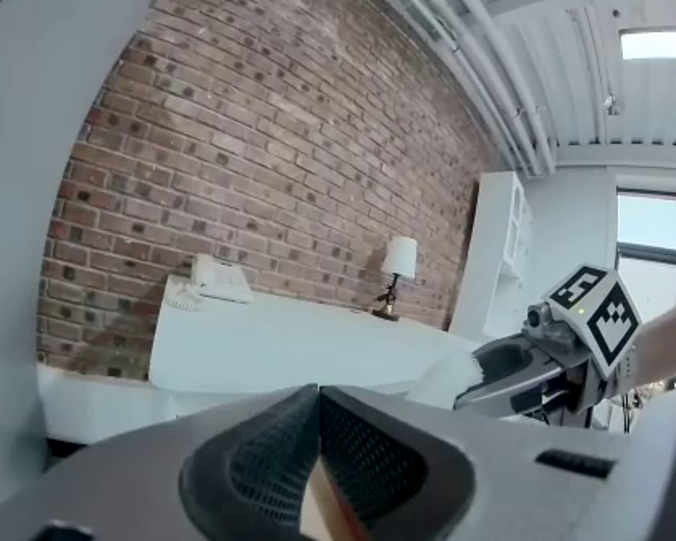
depth from camera for the spot at pixel [155, 362]
(Unit: cm)

20.5 cm

Tell me the distance from the viewpoint to the spot at pixel [399, 73]. (Unit: cm)

112.4 cm

Is the spot at pixel [233, 243] out past 200 cm from the camera?

no

